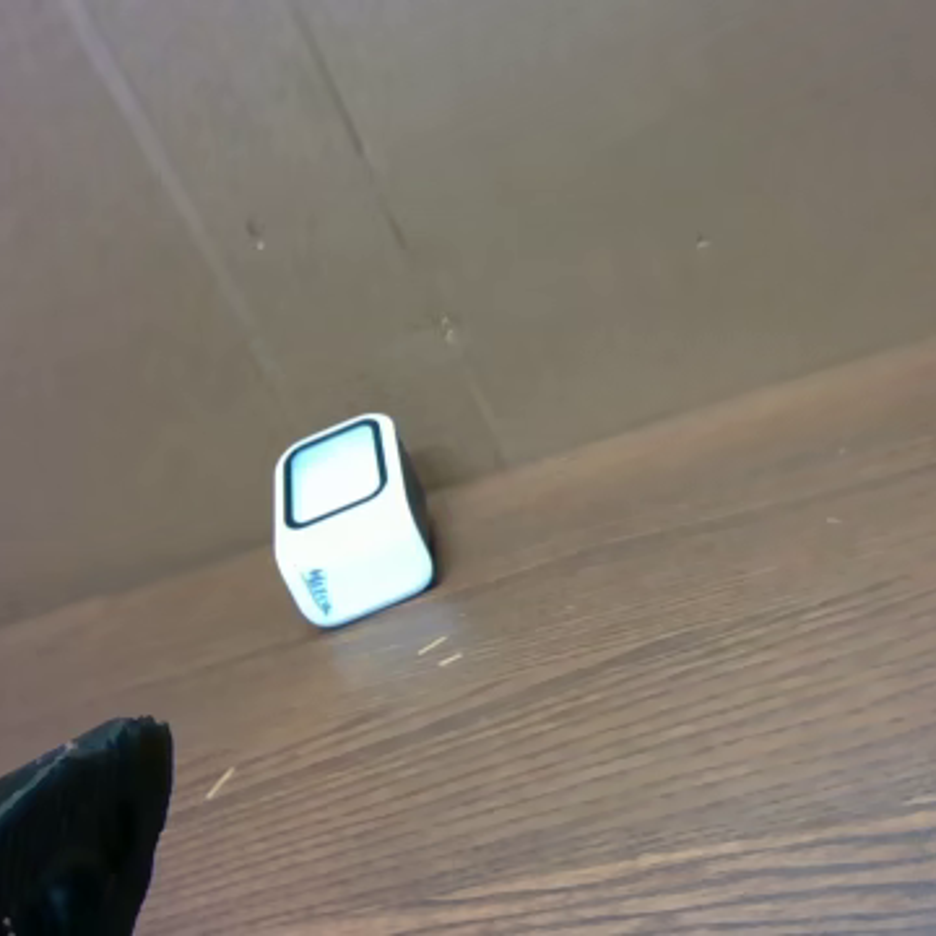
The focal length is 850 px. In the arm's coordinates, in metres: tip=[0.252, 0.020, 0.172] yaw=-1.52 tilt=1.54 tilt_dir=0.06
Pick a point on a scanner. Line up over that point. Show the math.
Scanner: at (349, 523)
Spot straight below the gripper: below the picture
Offset right in the picture: about -0.198 m
Offset up in the picture: about 0.383 m
Picture right, in the arm's axes = (cos(yaw), sin(yaw)) = (cos(-1.52), sin(-1.52)) = (0.051, -0.999)
Picture up, in the arm's axes = (-sin(yaw), cos(yaw)) = (0.999, 0.051)
Move = offset right * picture right + offset up * picture up = -0.198 * (0.051, -0.999) + 0.383 * (0.999, 0.051) = (0.373, 0.217) m
Goal = tip + move = (0.252, 0.020) + (0.373, 0.217) = (0.625, 0.237) m
Length of the move = sqrt(0.373^2 + 0.217^2) = 0.432 m
Lined up before moving (within 0.02 m)? 0.432 >= 0.02, so no
